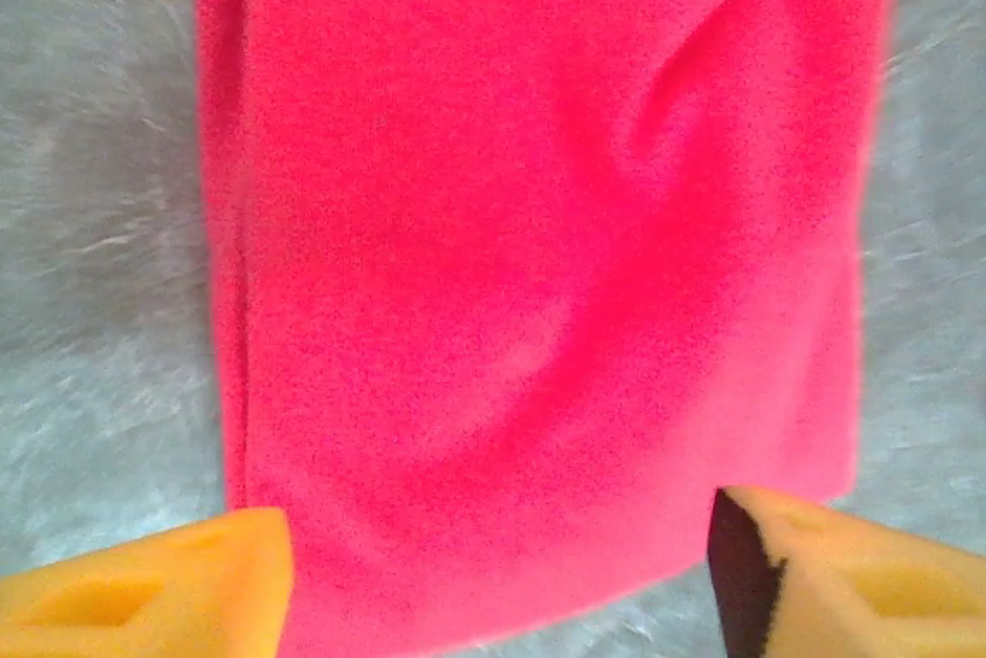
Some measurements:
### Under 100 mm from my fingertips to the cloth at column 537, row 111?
yes

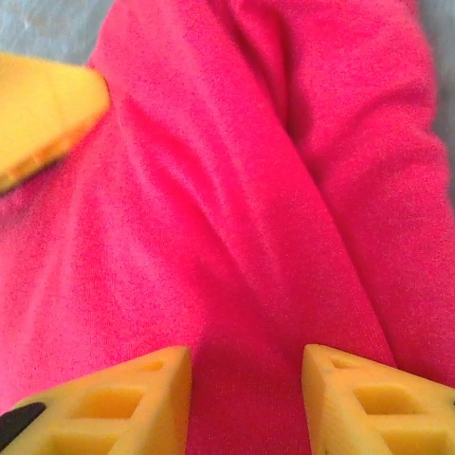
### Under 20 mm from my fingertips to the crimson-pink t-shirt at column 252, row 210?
no

